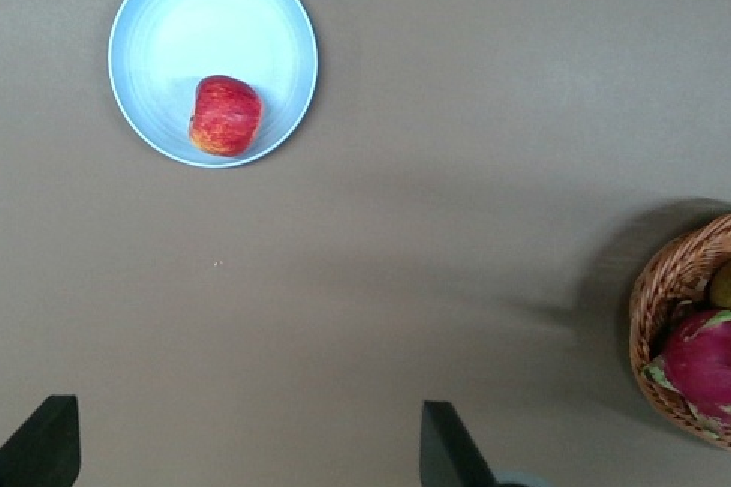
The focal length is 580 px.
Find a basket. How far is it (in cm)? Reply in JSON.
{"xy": [670, 283], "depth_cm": 59.8}
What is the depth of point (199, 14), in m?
0.558
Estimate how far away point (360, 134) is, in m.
0.585
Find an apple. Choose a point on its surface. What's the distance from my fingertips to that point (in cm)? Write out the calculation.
Where the fingertips would meet: pixel (251, 434), depth ≈ 16.4 cm
Apple: pixel (228, 107), depth ≈ 50.8 cm
Forward = object depth - fingertip depth = 50.8 - 16.4 = 34.4 cm
Right of the fingertips ≈ -4.2 cm
Down from the fingertips ≈ -15.6 cm
Straight-line distance = √(forward² + right² + down²) = √(34.4² + (-4.2)² + (-15.6)²) = 38.0 cm
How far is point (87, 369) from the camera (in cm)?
64.0
